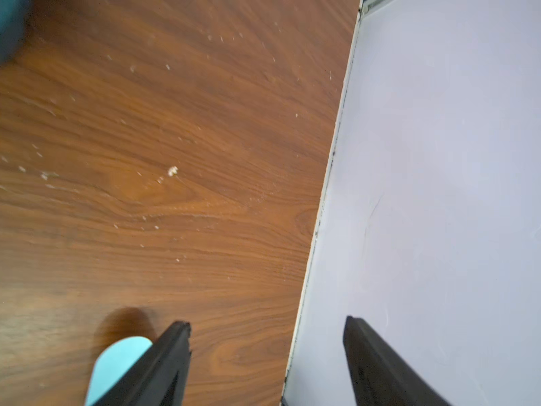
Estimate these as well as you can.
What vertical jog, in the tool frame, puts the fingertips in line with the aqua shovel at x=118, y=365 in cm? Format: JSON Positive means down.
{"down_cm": 12.4}
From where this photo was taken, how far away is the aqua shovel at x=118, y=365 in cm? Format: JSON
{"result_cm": 20.4}
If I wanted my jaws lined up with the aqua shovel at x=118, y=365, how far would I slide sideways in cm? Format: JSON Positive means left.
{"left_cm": 12.9}
